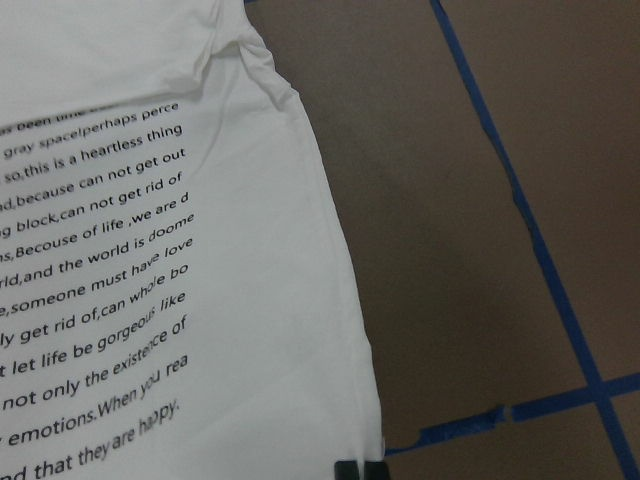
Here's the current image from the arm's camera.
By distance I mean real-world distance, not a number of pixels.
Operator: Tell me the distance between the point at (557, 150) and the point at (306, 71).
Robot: Approximately 21.2 cm.
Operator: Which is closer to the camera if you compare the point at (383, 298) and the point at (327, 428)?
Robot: The point at (327, 428) is closest.
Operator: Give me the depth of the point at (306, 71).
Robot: Depth: 39.4 cm.
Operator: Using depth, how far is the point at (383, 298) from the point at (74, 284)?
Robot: Estimated: 20.8 cm.
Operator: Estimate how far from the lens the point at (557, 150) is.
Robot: Depth: 35.6 cm.
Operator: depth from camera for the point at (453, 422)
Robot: Close to 29.1 cm.
